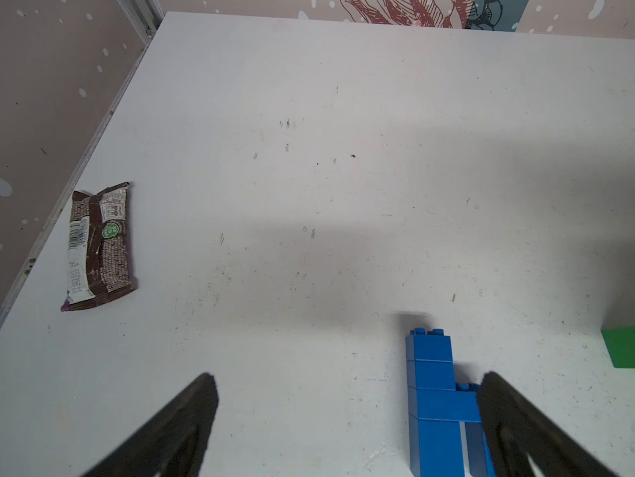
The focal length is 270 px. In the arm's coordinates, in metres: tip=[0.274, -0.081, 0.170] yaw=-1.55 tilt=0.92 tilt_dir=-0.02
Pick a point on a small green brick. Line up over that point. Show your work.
Small green brick: at (629, 348)
Going straight down, the gripper lands at: (338, 376)
Offset right in the image: about 0.257 m
Offset up in the image: about 0.019 m
Image right, in the arm's axes = (cos(yaw), sin(yaw)) = (cos(-1.55), sin(-1.55)) = (0.021, -1.000)
Image up, in the arm's axes = (-sin(yaw), cos(yaw)) = (1.000, 0.021)
Move = offset right * image right + offset up * image up = 0.257 * (0.021, -1.000) + 0.019 * (1.000, 0.021) = (0.024, -0.257) m
Target = tip + move = (0.274, -0.081) + (0.024, -0.257) = (0.298, -0.338) m
Distance to move = sqrt(0.024^2 + (-0.257)^2) = 0.258 m
Lined up already (within 0.02 m)? 0.258 >= 0.02, so no
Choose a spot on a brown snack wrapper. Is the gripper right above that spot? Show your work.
Brown snack wrapper: at (97, 245)
Going straight down, the gripper lands at: (338, 376)
Offset right in the image: about -0.240 m
Offset up in the image: about 0.111 m
Image right, in the arm's axes = (cos(yaw), sin(yaw)) = (cos(-1.55), sin(-1.55)) = (0.021, -1.000)
Image up, in the arm's axes = (-sin(yaw), cos(yaw)) = (1.000, 0.021)
Move = offset right * image right + offset up * image up = -0.240 * (0.021, -1.000) + 0.111 * (1.000, 0.021) = (0.106, 0.242) m
Target = tip + move = (0.274, -0.081) + (0.106, 0.242) = (0.380, 0.161) m
Distance to move = sqrt(0.106^2 + 0.242^2) = 0.264 m
Lined up (within 0.02 m)? 0.264 >= 0.02, so no
